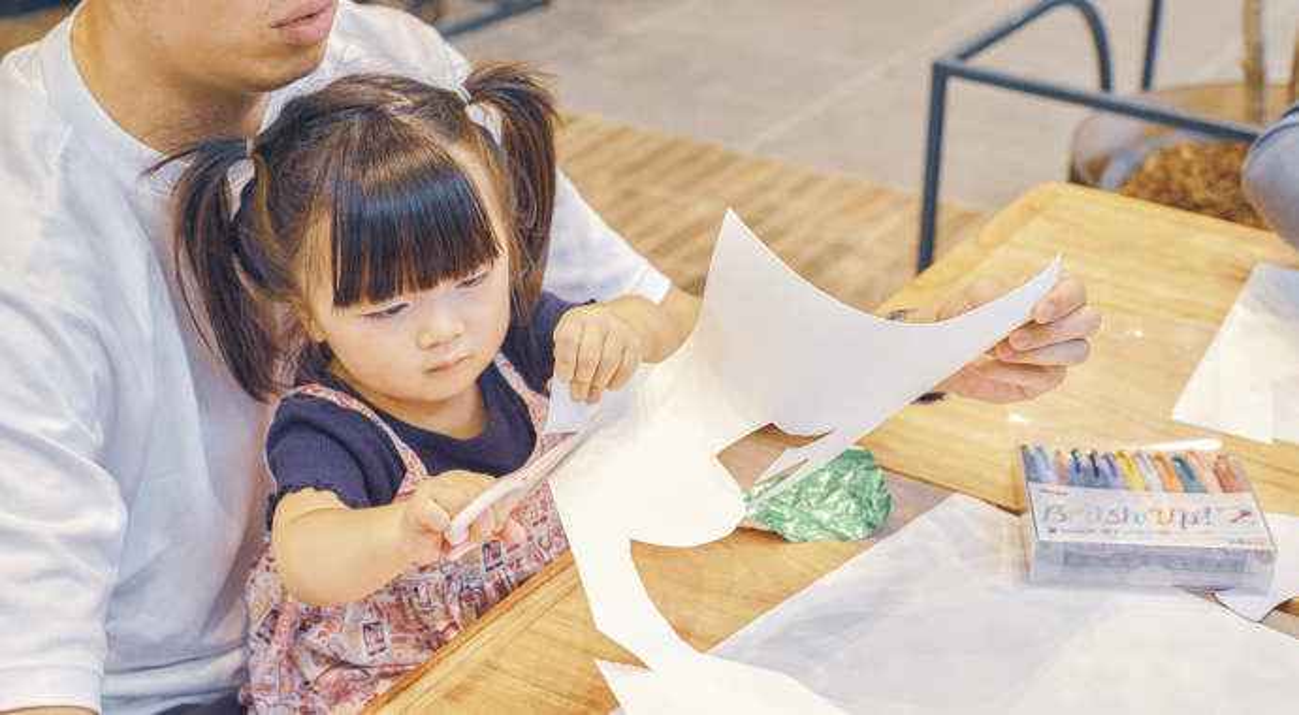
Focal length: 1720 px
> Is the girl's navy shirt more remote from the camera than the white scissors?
Yes.
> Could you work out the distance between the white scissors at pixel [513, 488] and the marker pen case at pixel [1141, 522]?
About 40.2 cm.
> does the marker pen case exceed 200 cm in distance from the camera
No.
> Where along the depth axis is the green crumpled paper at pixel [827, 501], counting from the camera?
Roughly 114.5 cm from the viewpoint.
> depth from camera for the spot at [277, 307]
Roughly 120.7 cm.
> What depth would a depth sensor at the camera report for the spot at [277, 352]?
Approximately 121.6 cm.
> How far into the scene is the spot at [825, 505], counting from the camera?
Somewhere near 114.2 cm.
